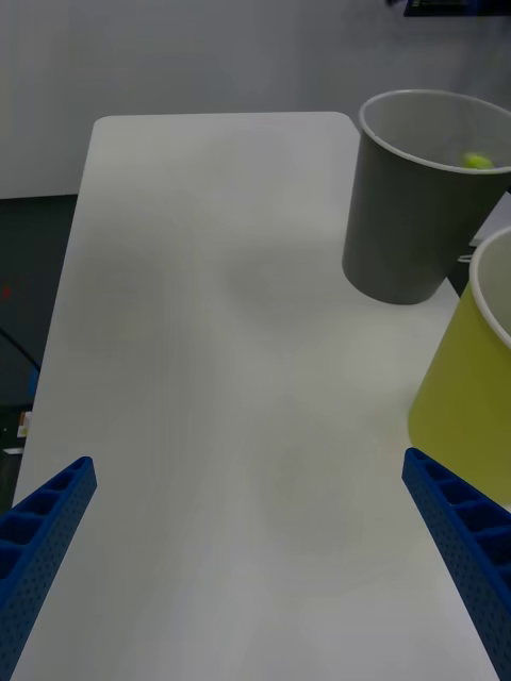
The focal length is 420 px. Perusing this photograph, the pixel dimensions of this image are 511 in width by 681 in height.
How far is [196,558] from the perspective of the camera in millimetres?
383

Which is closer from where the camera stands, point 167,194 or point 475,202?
point 475,202

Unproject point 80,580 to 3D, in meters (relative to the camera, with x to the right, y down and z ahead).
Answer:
(-0.148, 0.206, 0.360)

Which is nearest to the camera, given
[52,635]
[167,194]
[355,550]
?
[52,635]

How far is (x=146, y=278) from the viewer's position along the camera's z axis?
0.604 meters

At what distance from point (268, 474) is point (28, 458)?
9.71 inches

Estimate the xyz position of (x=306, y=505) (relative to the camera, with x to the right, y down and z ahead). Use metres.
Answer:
(0.056, 0.166, 0.426)

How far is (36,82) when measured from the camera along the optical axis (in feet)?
4.855

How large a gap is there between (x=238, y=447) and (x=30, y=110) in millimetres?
1694

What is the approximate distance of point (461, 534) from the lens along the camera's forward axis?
0.116 meters

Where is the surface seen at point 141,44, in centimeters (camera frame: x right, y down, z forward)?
(-38.8, -105.8, 145.7)

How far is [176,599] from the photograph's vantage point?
360 mm

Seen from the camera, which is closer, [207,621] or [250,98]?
[207,621]

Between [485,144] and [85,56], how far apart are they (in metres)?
1.472

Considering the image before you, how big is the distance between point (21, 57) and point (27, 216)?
60.6 cm

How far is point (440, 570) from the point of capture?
40.5 centimetres

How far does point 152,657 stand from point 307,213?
660 mm

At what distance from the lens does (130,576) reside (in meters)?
0.367

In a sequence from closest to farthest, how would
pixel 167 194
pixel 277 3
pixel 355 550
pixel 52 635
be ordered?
pixel 52 635, pixel 355 550, pixel 167 194, pixel 277 3

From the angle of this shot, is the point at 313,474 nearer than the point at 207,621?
No

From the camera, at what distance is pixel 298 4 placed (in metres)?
1.486

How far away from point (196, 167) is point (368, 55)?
1.359 metres

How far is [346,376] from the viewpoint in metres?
0.530
